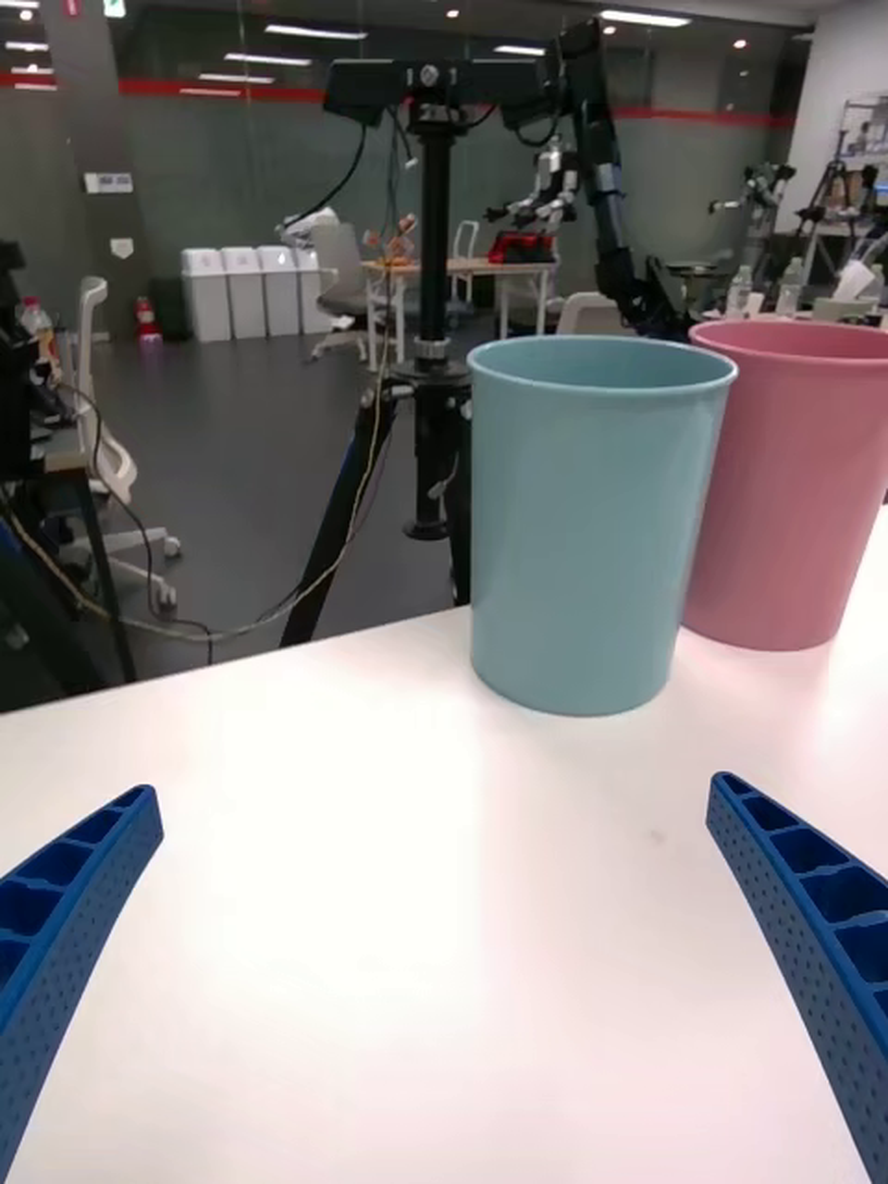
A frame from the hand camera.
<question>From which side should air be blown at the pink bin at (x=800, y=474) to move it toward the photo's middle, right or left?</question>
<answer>right</answer>
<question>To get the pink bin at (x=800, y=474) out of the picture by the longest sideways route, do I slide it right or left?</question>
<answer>left</answer>
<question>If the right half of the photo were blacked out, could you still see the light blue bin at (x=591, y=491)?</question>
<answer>no</answer>
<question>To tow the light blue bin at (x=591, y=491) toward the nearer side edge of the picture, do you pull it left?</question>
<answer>no</answer>
